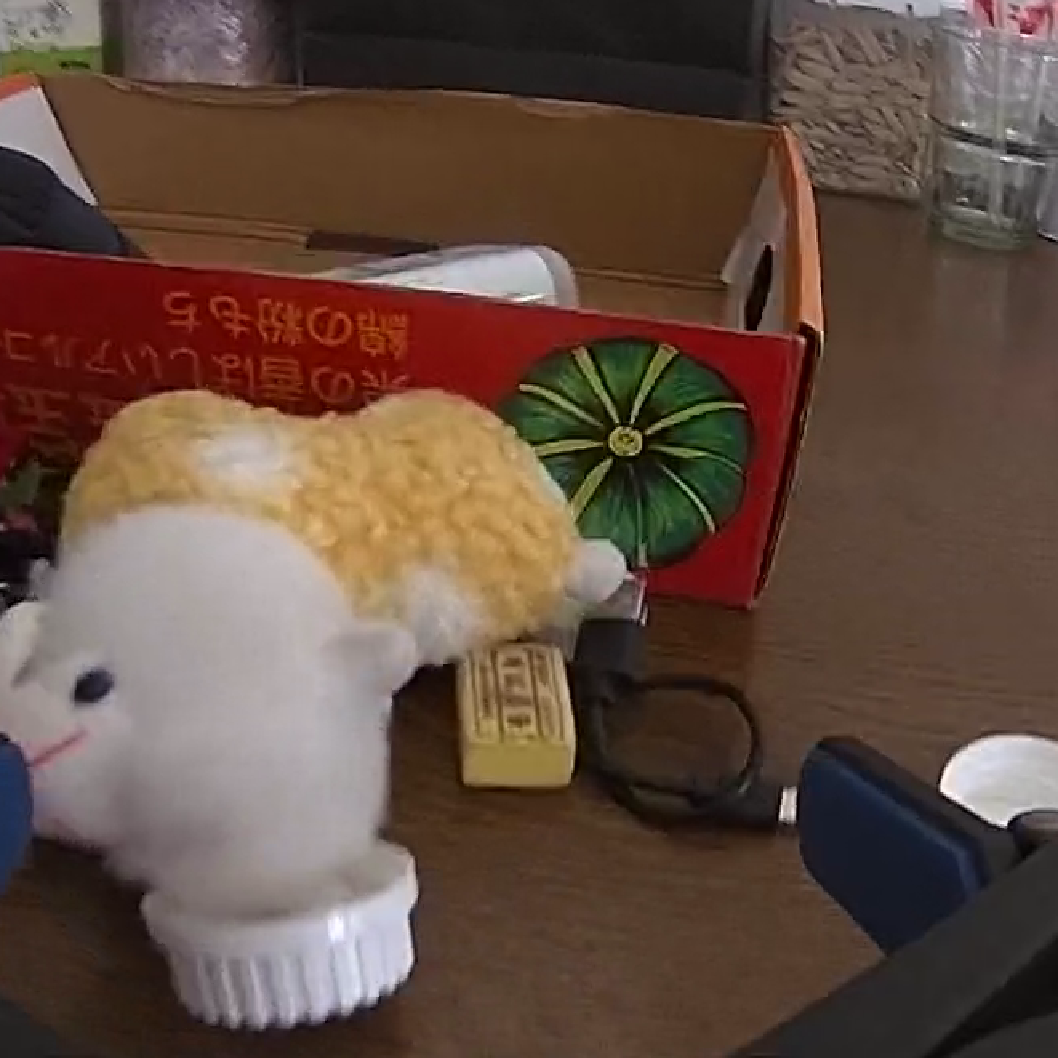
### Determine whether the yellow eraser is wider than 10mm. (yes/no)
Yes.

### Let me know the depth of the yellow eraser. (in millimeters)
220

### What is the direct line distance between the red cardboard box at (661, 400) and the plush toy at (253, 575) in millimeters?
108

